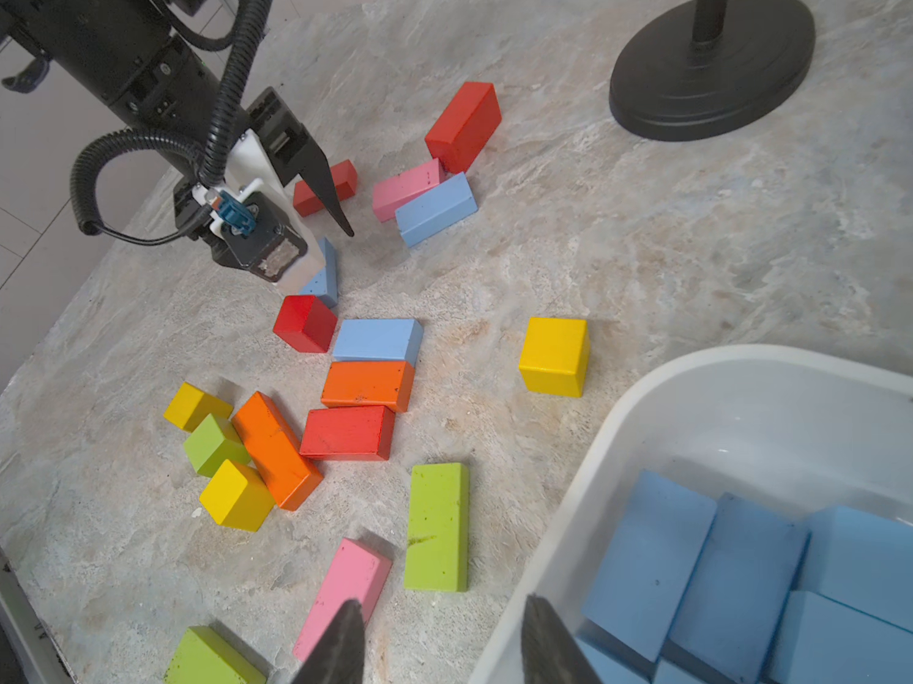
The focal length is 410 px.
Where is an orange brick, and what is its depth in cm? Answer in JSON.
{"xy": [290, 475], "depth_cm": 27.0}
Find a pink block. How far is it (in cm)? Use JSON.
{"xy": [421, 180], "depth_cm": 33.6}
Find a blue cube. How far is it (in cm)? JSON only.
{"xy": [653, 551], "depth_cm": 16.1}
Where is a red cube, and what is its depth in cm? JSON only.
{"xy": [307, 322], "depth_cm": 30.0}
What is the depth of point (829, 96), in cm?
24.3
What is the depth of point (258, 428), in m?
0.297
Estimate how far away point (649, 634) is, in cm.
15.2
